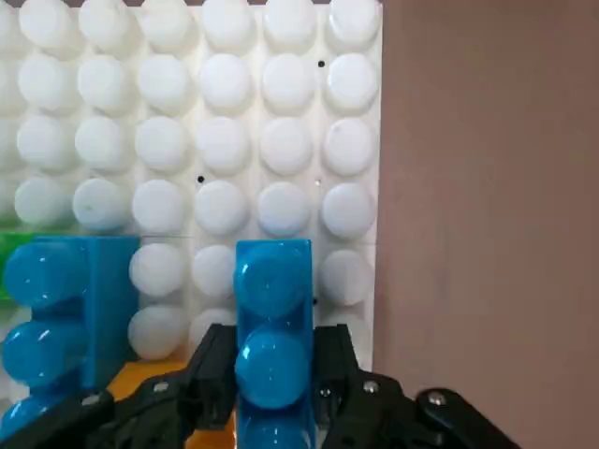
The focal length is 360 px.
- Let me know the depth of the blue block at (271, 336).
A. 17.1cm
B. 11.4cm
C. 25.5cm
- B. 11.4cm
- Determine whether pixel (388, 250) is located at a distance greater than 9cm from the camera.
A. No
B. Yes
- B. Yes
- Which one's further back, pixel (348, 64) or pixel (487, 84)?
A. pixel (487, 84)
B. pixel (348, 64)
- A. pixel (487, 84)
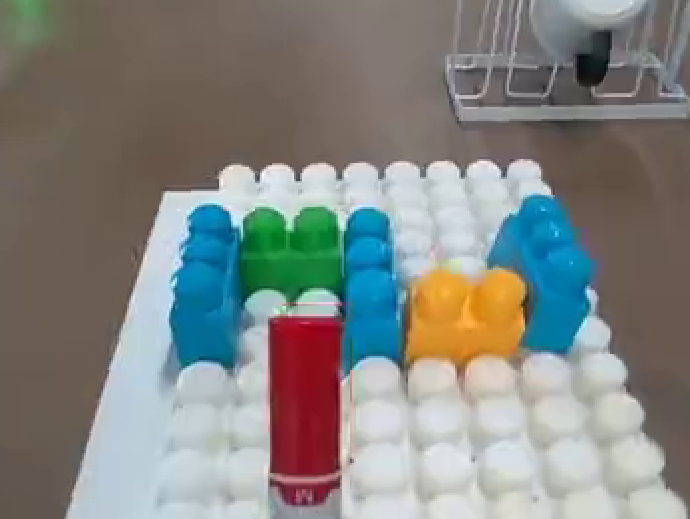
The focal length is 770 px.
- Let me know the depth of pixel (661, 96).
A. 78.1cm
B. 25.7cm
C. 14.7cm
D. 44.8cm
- A. 78.1cm
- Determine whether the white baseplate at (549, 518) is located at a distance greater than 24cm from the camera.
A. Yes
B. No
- A. Yes
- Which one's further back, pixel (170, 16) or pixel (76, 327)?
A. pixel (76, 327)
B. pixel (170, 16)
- B. pixel (170, 16)
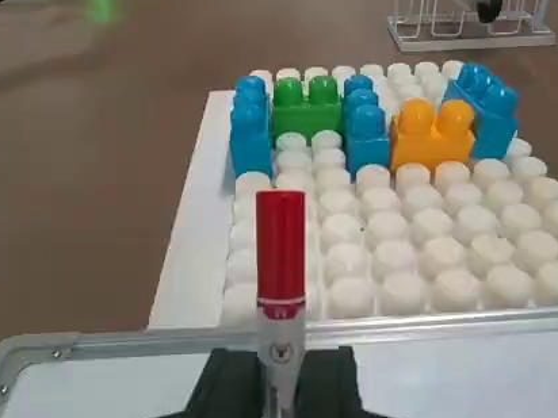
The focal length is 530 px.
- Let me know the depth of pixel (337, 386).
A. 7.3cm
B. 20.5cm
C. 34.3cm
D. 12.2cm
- D. 12.2cm
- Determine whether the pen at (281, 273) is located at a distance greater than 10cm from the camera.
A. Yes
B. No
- A. Yes
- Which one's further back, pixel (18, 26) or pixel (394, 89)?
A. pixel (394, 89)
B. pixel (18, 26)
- B. pixel (18, 26)
